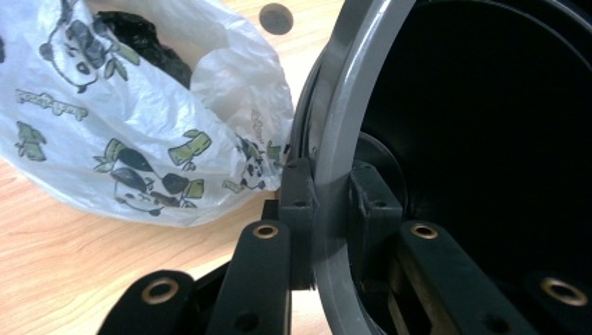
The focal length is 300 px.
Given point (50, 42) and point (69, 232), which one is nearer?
point (50, 42)

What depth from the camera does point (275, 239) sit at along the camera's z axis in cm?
6.9

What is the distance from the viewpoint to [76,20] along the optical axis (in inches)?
6.46

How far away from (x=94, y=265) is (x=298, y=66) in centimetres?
36.5

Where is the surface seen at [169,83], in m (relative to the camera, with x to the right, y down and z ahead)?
(-0.085, -0.057, 0.201)

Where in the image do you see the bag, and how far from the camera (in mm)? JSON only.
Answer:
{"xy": [141, 126], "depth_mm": 191}

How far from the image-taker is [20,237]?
13.36 inches

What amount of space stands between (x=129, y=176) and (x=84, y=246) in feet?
0.642

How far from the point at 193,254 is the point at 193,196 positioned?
16.2 cm

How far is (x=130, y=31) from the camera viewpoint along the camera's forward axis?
1.035ft

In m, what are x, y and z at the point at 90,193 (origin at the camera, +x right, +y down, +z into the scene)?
(-0.165, 0.020, 0.240)

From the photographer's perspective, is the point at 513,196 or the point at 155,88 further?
the point at 513,196

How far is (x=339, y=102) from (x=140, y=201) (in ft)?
0.721

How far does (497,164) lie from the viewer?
23.9 cm

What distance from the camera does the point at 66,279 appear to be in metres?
0.344

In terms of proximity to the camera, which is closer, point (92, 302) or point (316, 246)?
point (316, 246)

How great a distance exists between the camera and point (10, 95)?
0.191 m

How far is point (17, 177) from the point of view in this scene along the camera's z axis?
347 millimetres
